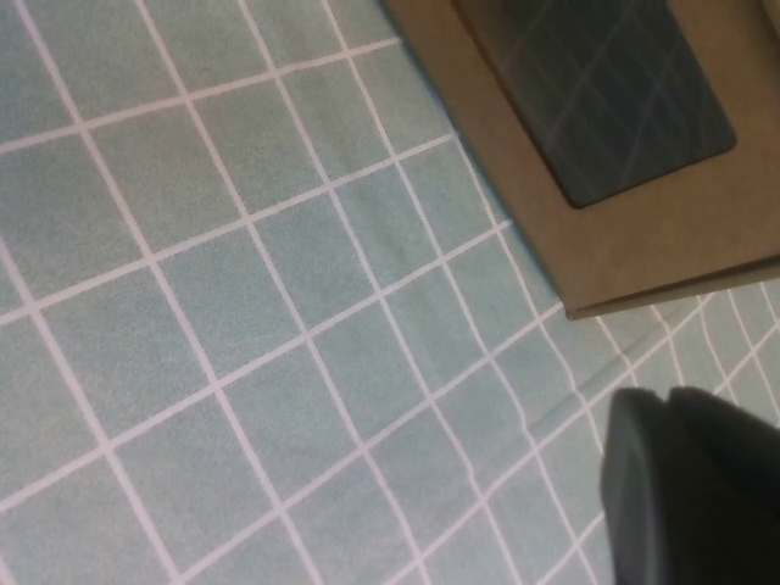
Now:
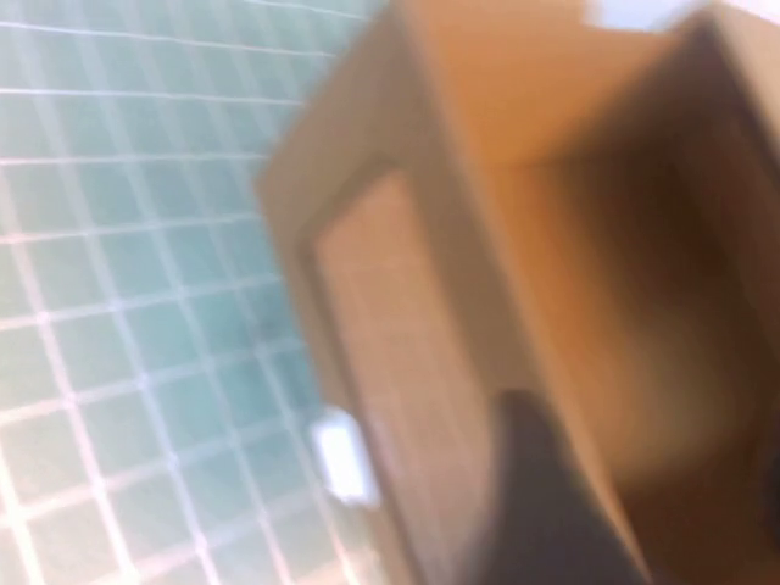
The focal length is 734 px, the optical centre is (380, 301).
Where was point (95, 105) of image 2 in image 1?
out of view
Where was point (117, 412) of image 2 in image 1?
out of view
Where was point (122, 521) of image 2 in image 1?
out of view
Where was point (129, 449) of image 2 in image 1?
out of view
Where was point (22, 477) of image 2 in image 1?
out of view
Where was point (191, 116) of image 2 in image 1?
out of view
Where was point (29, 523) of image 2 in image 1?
out of view
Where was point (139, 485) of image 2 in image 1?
out of view
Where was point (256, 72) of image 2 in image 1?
out of view
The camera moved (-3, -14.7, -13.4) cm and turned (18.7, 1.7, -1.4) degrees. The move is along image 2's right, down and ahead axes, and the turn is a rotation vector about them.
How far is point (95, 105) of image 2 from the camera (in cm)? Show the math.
Same point in image 1: out of view, so can't triangulate
Estimated depth ~ 45.7 cm
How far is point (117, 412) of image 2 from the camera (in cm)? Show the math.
Same point in image 1: out of view, so can't triangulate
Estimated depth ~ 38.7 cm
